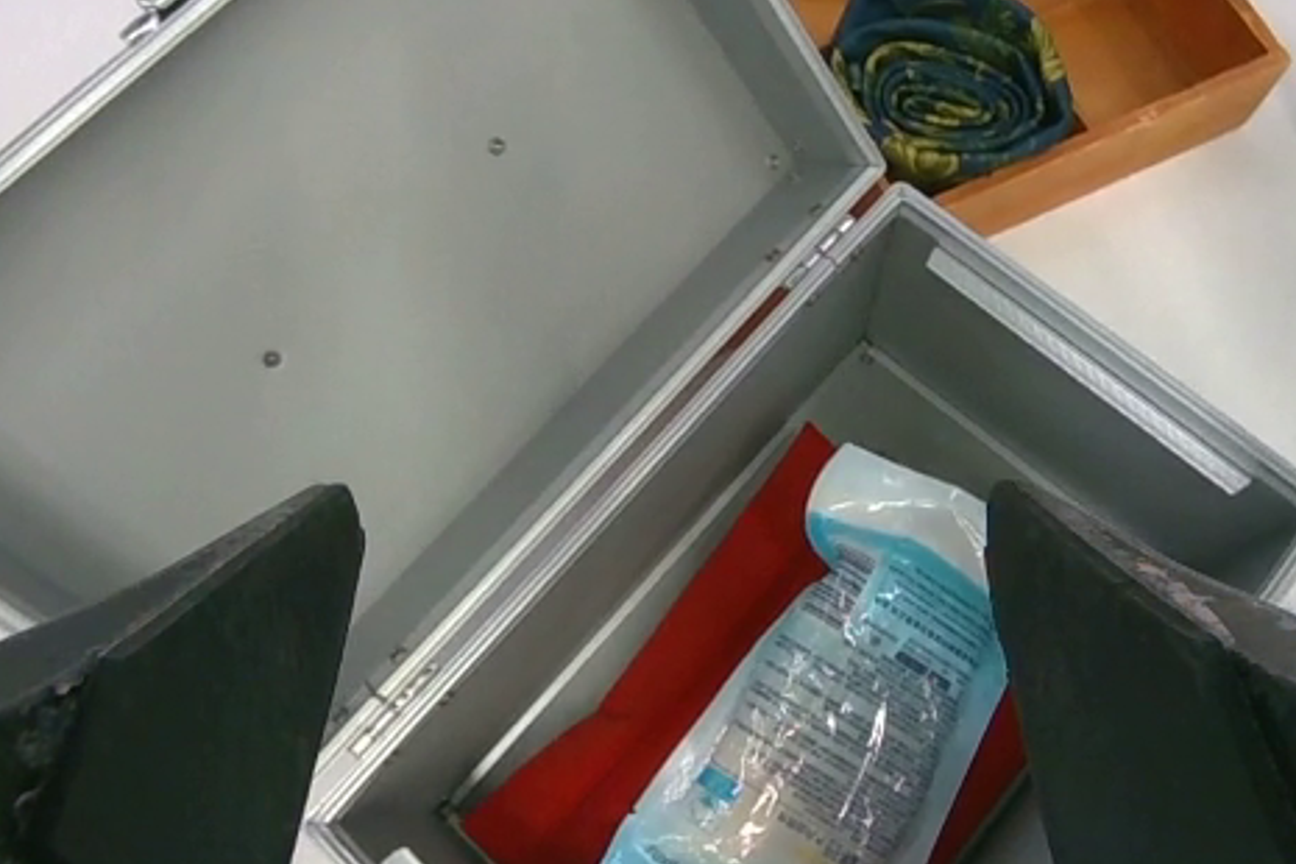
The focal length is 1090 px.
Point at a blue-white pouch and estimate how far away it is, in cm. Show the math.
Position in the image: (767, 862)
Edge pixels: (730, 679), (948, 802)
Span in the image = √((948 − 730)² + (802 − 679)²) = 250 px
Physical span ≈ 8.1 cm
Distance from the camera = focal length × physical span ÷ span in the image = 1090 × 8.1 ÷ 250 = 35.3 cm
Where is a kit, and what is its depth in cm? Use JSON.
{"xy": [464, 202], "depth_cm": 30.9}
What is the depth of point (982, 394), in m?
0.397
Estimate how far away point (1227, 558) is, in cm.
35.0
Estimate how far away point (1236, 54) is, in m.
0.446
